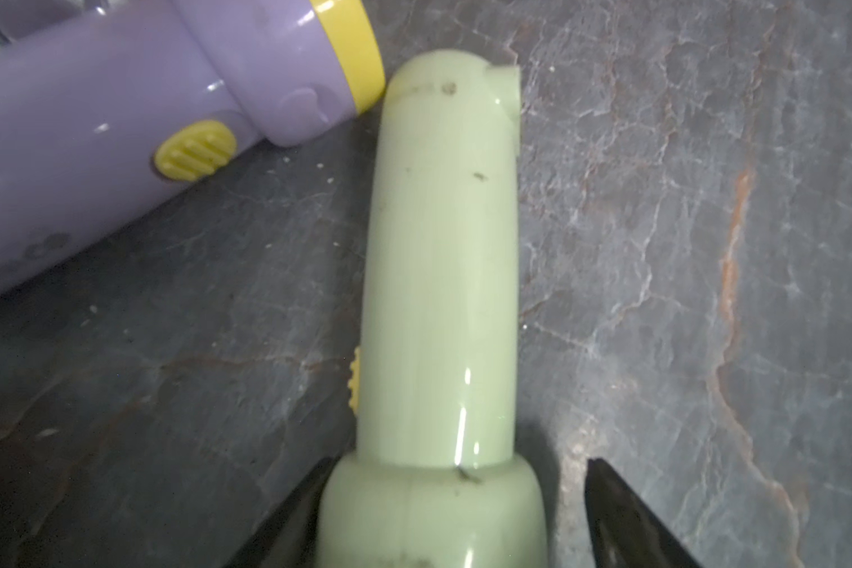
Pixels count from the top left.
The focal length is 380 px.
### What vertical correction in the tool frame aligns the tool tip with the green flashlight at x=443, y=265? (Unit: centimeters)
Up by 5 centimeters

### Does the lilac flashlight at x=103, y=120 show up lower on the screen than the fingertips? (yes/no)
No

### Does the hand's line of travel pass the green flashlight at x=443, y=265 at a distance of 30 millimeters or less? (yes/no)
No

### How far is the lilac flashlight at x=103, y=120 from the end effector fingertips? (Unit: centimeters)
11 centimeters

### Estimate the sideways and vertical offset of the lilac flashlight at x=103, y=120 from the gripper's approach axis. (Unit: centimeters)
Left by 7 centimeters and up by 8 centimeters

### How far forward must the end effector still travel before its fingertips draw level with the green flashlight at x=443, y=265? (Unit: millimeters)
7 millimeters

